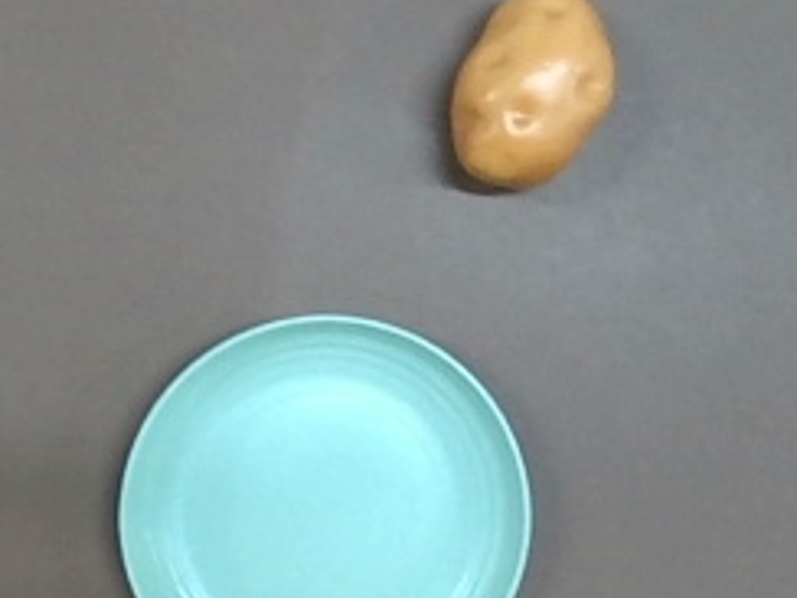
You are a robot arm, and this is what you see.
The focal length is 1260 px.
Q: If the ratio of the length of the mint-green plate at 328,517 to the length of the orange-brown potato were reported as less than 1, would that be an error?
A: yes
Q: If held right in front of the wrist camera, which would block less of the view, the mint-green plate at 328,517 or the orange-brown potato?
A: the orange-brown potato
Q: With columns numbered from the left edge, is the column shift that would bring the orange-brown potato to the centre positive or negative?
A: negative
